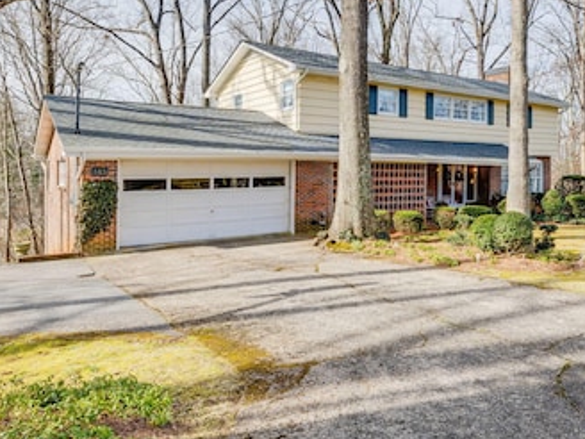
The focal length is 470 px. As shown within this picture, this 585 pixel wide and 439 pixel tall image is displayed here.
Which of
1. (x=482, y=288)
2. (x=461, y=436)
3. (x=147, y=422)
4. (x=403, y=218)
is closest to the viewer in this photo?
(x=461, y=436)

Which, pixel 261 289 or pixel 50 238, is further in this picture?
pixel 50 238

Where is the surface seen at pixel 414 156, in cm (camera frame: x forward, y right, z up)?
(1471, 404, 209)

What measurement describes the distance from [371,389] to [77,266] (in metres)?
8.18

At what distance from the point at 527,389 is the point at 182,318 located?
384 centimetres

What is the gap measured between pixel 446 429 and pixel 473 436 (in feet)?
0.57

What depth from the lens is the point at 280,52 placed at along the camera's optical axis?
15.9m

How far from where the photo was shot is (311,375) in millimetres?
3945

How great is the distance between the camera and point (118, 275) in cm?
902

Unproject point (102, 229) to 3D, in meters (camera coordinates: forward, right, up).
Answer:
(11.88, -4.10, -0.12)

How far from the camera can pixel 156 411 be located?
350 cm

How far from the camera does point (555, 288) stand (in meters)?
6.13

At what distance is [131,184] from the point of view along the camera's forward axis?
40.1 ft

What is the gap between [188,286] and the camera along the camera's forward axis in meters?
7.63

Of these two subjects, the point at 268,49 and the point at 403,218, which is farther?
the point at 268,49

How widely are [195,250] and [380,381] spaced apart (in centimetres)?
822

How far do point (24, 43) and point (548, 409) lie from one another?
23.6m

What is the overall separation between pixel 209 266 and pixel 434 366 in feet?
19.3

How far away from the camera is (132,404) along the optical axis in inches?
142

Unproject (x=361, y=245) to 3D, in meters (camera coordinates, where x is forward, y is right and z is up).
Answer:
(9.55, 1.46, -0.50)

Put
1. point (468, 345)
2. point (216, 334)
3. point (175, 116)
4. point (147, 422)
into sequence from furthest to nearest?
point (175, 116)
point (216, 334)
point (468, 345)
point (147, 422)

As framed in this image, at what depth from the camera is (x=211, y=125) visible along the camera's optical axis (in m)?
14.6

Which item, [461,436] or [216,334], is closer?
[461,436]
